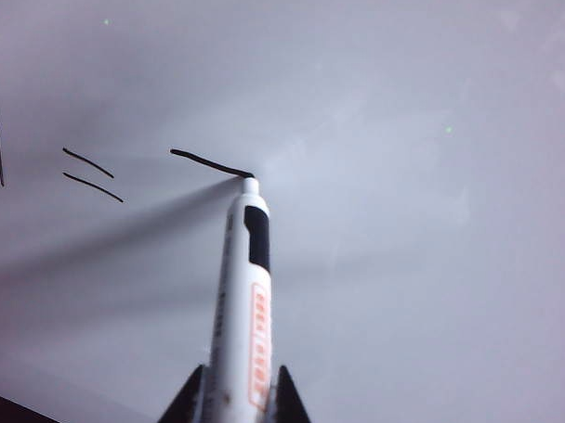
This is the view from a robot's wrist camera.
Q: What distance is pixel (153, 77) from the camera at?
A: roughly 15.9 centimetres
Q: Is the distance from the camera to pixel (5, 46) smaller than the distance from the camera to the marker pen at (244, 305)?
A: no
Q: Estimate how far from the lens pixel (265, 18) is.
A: roughly 13.6 centimetres
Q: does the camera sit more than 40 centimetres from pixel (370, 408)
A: no
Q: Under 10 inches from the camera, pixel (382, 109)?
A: yes
